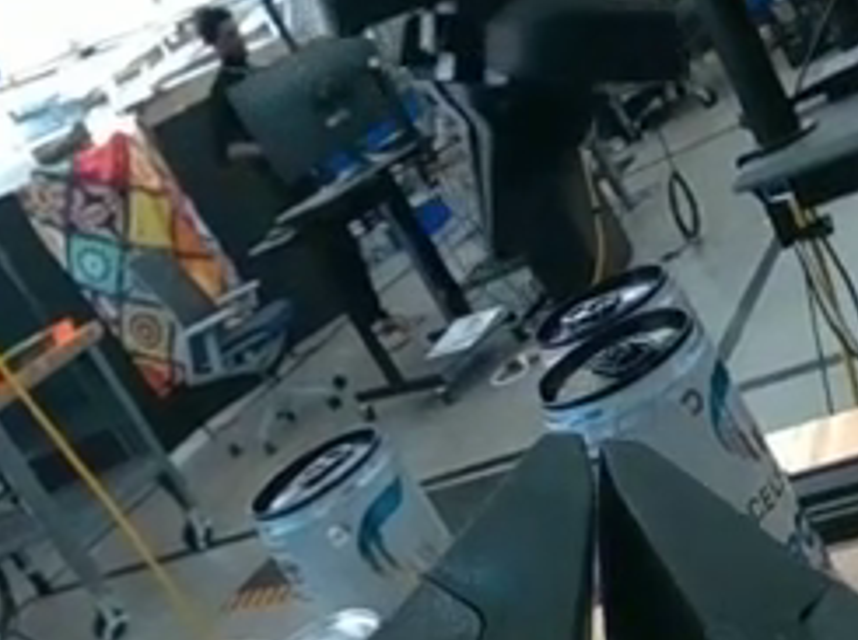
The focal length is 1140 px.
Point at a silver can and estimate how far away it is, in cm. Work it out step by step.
Pixel: (351, 526)
Edge pixels: (288, 576), (410, 483)
Size in the image = sqrt((410 - 288)^2 + (576 - 483)^2) = 153 px
Real size: about 5.2 cm
Distance = focal length * real size / size in the image = 1140 * 5.2 / 153 = 38.7 cm
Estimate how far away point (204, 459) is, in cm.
503.6
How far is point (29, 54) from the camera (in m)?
4.880
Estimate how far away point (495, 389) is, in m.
4.164
